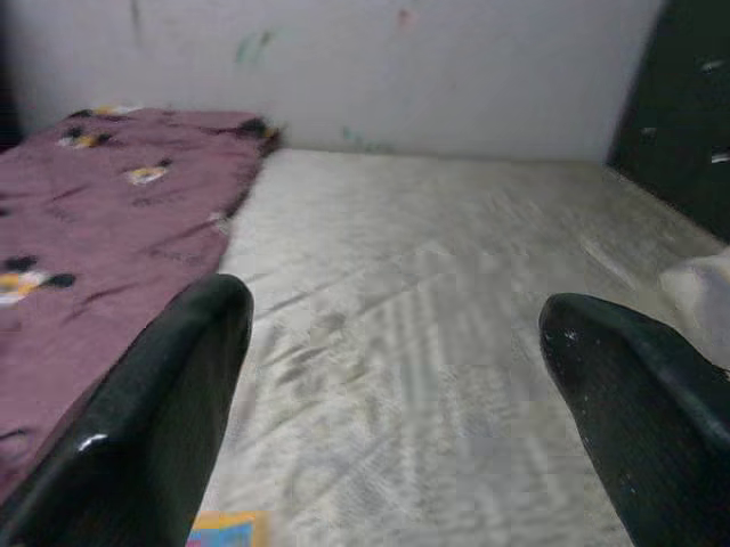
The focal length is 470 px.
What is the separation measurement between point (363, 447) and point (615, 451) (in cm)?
48.7

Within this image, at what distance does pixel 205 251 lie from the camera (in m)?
0.852

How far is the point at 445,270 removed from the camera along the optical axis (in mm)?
880

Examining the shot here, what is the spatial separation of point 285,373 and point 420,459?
213 millimetres

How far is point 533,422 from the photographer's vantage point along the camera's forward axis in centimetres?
57.8

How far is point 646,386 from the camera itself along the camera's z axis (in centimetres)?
6.8

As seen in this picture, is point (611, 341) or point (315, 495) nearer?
point (611, 341)

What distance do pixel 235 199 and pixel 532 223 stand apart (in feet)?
2.277

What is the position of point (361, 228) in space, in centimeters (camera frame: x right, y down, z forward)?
(-1.4, -9.8, 100.3)

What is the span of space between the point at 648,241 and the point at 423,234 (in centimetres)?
53.0

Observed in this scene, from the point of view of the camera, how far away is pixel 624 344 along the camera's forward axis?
0.243 feet

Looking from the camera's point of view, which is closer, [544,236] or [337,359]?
[337,359]

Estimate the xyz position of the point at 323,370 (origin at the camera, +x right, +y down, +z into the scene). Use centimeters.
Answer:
(-6.0, 13.3, 63.1)

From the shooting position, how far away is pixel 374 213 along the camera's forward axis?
1.071 metres

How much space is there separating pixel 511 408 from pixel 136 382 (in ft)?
1.956

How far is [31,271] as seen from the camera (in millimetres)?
756

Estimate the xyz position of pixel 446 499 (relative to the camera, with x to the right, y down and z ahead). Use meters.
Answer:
(0.083, 0.237, 0.482)

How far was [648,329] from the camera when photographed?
75 mm

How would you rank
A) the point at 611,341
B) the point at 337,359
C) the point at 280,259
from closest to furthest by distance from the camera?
1. the point at 611,341
2. the point at 337,359
3. the point at 280,259

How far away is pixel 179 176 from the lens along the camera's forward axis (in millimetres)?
1106

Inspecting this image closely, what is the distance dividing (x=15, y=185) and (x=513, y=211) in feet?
3.760

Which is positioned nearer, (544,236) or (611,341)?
(611,341)

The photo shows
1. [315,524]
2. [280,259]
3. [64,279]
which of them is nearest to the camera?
[315,524]
